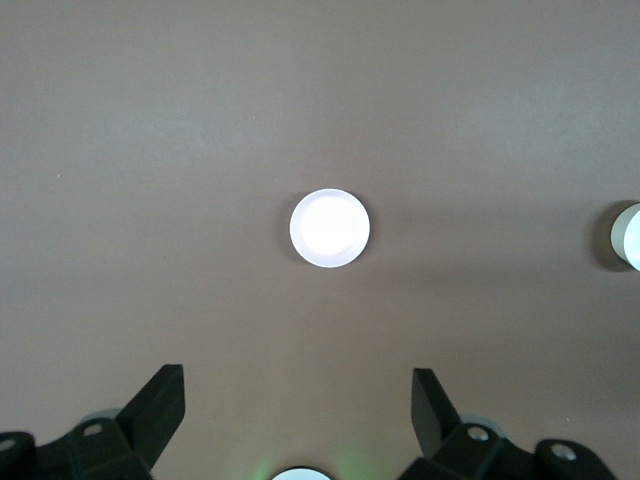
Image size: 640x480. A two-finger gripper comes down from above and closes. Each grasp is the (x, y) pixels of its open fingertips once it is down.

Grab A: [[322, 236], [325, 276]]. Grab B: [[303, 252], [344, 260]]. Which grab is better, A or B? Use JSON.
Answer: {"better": "A", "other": "too_narrow"}

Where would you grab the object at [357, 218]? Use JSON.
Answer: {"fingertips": [[347, 225], [373, 224]]}

